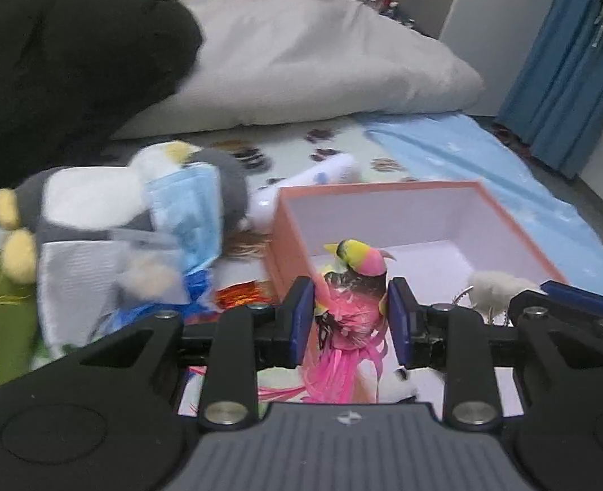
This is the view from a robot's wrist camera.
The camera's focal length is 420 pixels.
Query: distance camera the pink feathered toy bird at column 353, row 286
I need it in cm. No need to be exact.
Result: The depth is 15 centimeters.
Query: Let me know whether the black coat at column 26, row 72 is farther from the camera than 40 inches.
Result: No
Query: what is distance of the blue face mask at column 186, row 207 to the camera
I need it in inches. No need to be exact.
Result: Close to 18 inches.
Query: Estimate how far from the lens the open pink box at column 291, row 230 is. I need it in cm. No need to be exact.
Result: Roughly 44 centimeters.
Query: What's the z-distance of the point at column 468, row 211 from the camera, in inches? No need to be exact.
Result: Approximately 24 inches.
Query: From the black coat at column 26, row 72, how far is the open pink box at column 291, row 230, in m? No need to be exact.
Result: They're about 0.43 meters apart.
